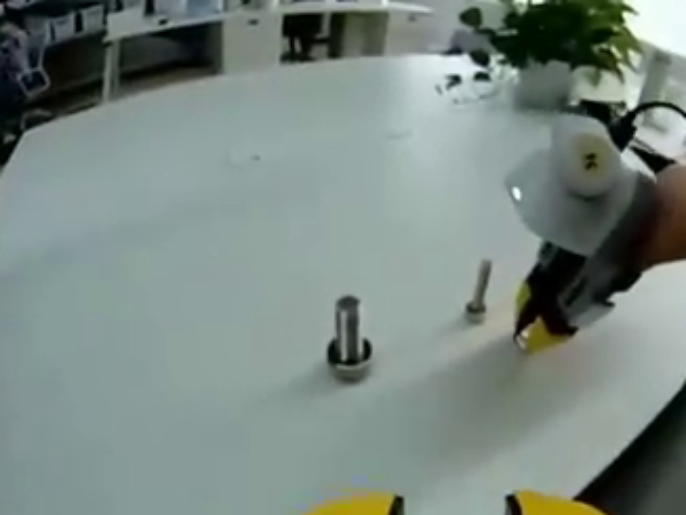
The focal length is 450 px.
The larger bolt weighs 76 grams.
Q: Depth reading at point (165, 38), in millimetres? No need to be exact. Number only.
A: 4597
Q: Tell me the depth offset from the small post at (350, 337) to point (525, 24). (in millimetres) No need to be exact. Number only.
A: 548
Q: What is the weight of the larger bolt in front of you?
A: The larger bolt weighs 76 grams.
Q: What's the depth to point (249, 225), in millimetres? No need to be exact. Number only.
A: 513
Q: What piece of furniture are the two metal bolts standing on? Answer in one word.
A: Table
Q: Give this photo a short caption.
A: Two bolts upright on a white surface
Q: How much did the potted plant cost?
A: Can't tell from the photo.
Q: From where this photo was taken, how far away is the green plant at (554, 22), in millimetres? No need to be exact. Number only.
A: 813
